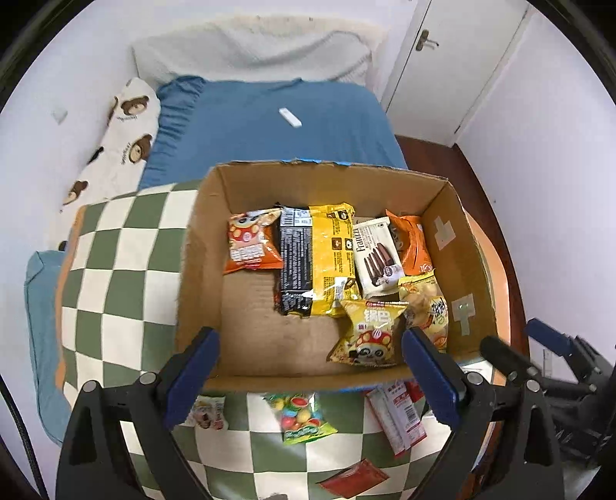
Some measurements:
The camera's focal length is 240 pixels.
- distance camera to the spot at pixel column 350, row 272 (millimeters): 296
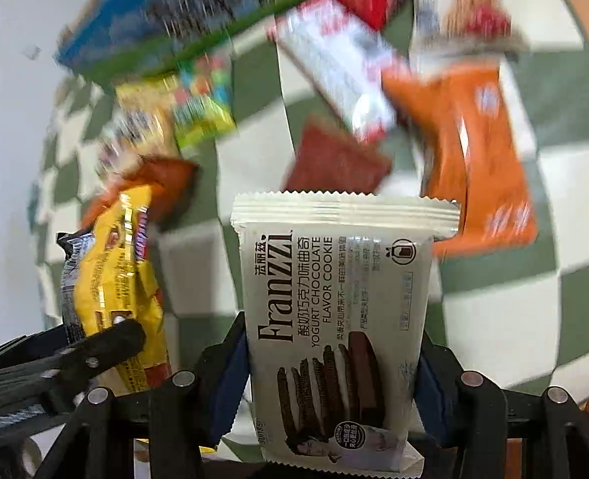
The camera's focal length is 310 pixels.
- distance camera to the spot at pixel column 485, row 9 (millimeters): 123
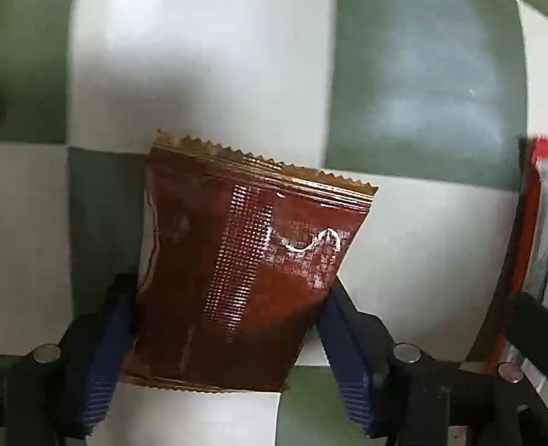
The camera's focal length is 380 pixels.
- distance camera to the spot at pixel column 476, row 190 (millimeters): 134
